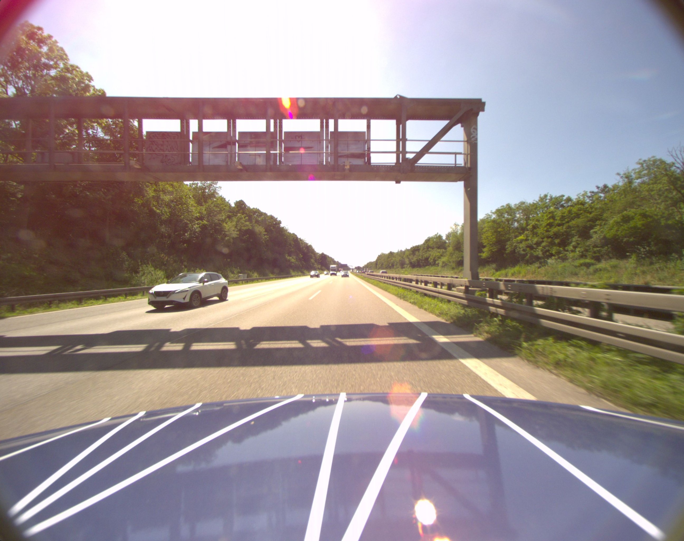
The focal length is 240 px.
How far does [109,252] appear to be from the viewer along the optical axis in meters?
22.3

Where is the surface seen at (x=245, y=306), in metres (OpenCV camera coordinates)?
(-4.75, 1.63, 11.68)

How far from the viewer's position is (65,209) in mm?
21095

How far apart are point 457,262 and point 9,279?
6938 centimetres

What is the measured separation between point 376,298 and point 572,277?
1135 inches

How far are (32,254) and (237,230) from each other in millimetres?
31423

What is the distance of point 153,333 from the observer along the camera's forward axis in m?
6.90

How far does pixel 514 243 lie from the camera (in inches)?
1646

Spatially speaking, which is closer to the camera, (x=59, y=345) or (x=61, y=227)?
(x=59, y=345)

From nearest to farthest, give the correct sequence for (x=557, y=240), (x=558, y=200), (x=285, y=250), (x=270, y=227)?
(x=557, y=240), (x=558, y=200), (x=270, y=227), (x=285, y=250)

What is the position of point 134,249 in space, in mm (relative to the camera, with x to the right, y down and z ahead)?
(-23435, -2654, 27023)

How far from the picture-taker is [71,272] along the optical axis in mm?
17348

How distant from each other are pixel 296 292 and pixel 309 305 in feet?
23.6

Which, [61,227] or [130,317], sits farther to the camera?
[61,227]

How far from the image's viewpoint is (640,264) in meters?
23.5

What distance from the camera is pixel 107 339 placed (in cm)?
637

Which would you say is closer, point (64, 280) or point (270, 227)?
point (64, 280)

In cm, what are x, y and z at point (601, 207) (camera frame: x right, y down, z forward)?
(3704, -941, 3447)

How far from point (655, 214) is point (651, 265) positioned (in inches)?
197

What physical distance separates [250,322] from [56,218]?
29953 mm

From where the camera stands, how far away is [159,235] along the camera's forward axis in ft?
102

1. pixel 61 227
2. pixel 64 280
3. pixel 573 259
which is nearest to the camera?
pixel 64 280

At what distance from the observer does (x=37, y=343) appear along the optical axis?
244 inches
